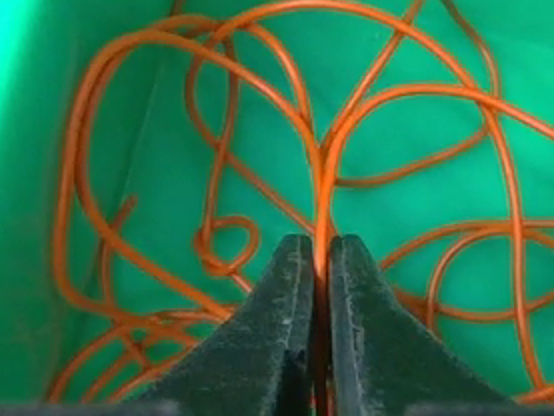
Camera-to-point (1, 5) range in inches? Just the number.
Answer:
4.1
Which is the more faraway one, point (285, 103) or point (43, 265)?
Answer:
point (285, 103)
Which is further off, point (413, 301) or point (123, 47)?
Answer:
point (413, 301)
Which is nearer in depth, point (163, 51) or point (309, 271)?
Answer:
point (309, 271)
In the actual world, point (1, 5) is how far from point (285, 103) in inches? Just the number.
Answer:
2.9
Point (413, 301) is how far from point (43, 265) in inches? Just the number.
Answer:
3.0
